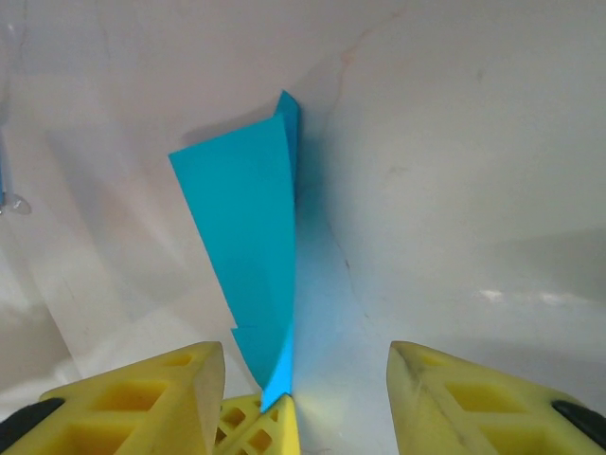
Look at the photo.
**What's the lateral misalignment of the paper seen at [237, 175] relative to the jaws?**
Left: 1.2 in

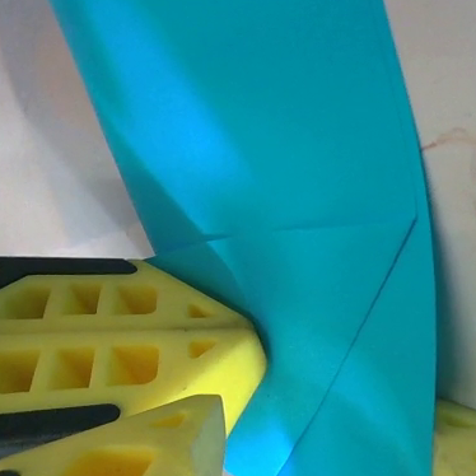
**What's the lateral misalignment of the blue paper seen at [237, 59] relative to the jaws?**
Left: 0.6 in

